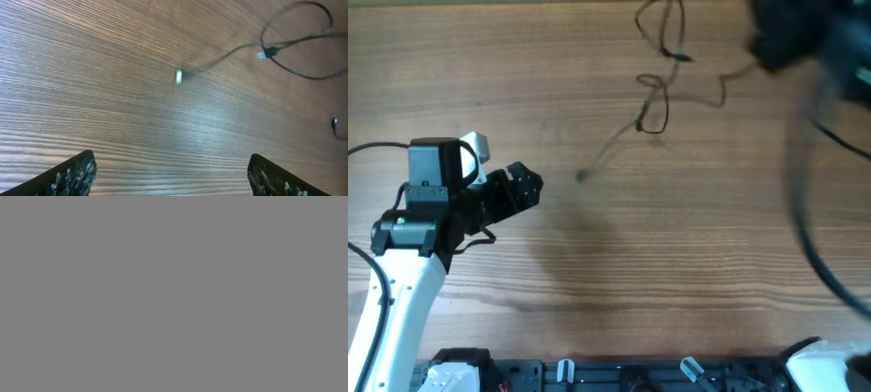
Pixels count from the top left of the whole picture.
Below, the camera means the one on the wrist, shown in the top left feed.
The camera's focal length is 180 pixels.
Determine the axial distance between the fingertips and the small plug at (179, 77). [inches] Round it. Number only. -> 7
